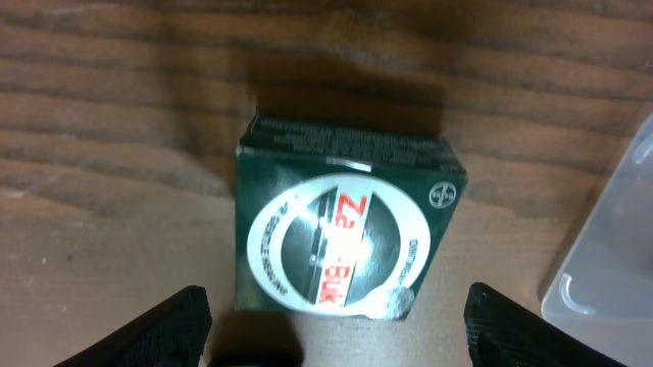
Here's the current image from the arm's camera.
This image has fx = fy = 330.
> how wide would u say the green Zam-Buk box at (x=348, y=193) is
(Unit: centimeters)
approximately 6.1 centimeters
